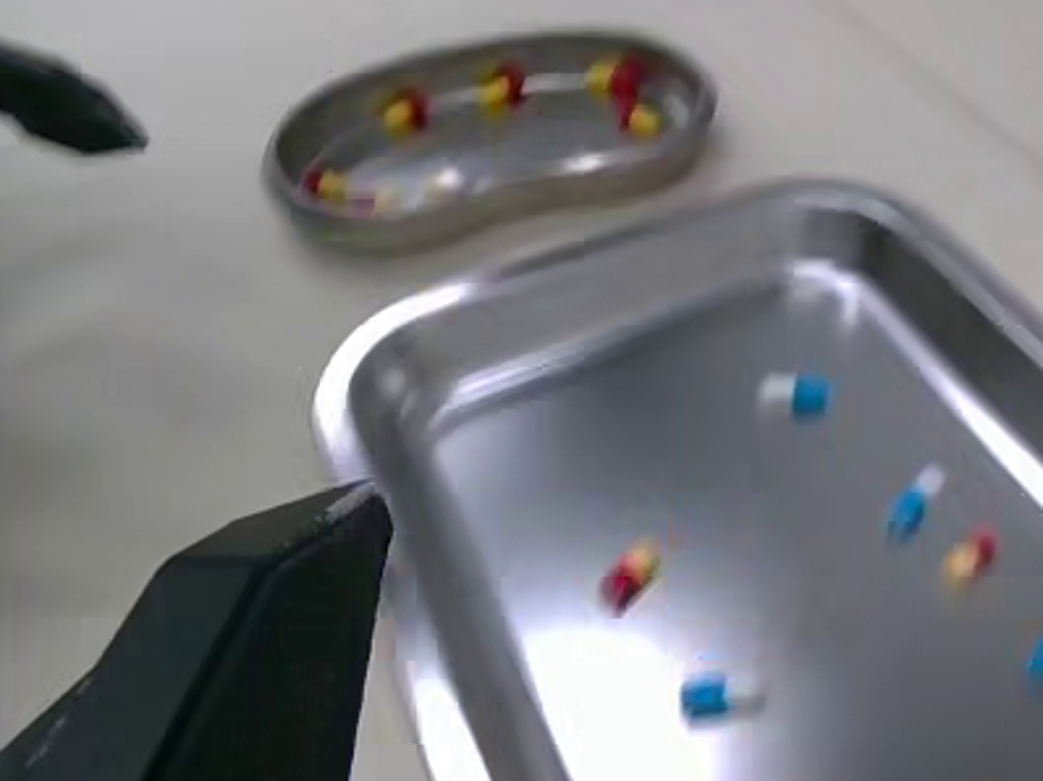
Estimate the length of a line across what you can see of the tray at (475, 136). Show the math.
Physical size ≈ 17.6 cm
Edge pixels: (274, 186), (709, 80)
Apparent size = √((709 - 274)² + (186 - 80)²) = 448 px
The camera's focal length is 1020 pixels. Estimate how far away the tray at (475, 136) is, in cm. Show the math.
Depth = focal length · physical size / apparent size = 1020 · 17.6 / 448 = 40.1 cm
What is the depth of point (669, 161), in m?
0.393
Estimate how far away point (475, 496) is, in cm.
30.2
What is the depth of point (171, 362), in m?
0.345
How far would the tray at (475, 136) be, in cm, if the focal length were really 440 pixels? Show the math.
Depth = focal length · physical size / apparent size = 440 · 17.6 / 448 = 17.3 cm
